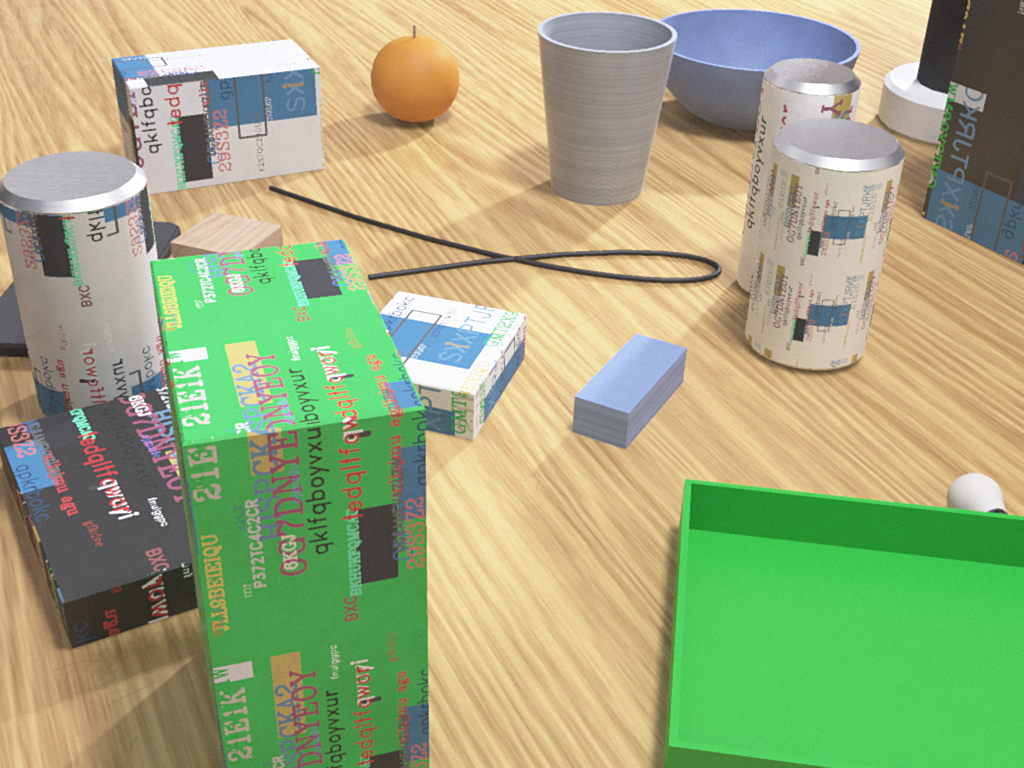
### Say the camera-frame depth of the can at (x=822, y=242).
636 millimetres

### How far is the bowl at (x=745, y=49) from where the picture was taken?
1060 millimetres

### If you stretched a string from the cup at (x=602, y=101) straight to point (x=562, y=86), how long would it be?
28 millimetres

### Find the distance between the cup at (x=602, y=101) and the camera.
810 millimetres

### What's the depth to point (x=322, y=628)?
363 millimetres

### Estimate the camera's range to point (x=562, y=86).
816 millimetres

